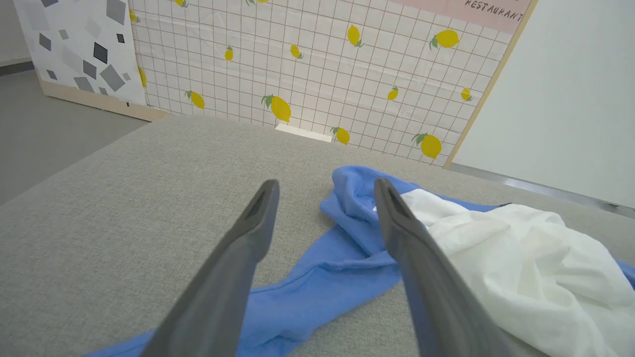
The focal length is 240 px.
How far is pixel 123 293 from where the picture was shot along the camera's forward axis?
0.562ft

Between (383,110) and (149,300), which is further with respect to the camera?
(383,110)

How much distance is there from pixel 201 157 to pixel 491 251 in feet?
1.112

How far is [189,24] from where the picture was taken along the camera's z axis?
80.1 cm

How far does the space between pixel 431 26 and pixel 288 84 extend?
48.3 centimetres

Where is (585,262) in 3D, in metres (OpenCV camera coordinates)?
(0.255, 0.089, 0.215)

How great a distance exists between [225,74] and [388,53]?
0.570 meters

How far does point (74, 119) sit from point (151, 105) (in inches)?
13.60

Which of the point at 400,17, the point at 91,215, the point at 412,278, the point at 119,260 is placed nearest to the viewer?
the point at 412,278

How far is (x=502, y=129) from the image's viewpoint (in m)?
0.992

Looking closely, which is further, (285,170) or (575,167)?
(575,167)

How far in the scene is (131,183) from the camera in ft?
0.865

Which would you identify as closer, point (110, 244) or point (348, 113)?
point (110, 244)

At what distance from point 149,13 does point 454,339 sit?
3.672 feet

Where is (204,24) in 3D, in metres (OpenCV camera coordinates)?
(-0.377, -0.487, 0.796)

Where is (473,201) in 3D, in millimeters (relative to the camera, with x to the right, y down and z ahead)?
(225, 47, 344)

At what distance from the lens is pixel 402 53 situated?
75.9cm

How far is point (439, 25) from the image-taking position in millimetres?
705

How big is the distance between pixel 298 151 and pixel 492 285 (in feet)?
0.925

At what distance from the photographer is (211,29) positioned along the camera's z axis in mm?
801

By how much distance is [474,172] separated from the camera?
1.105 meters

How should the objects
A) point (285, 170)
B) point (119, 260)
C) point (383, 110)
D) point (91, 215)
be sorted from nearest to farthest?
point (119, 260), point (91, 215), point (285, 170), point (383, 110)

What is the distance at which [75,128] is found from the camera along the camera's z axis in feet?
3.089
